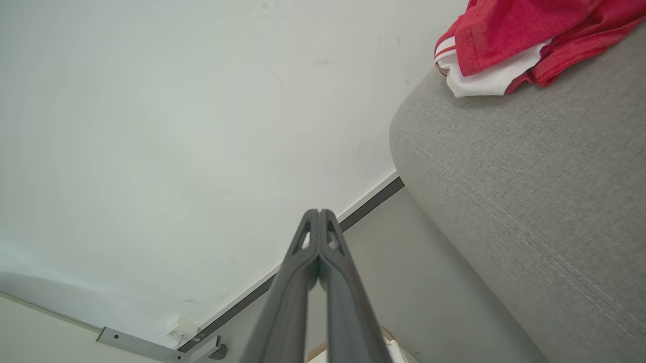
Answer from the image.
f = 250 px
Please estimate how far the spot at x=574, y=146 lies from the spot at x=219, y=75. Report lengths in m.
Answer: 0.610
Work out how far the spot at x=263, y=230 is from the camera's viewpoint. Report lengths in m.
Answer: 0.794
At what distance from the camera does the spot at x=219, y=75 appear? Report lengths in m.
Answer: 0.547
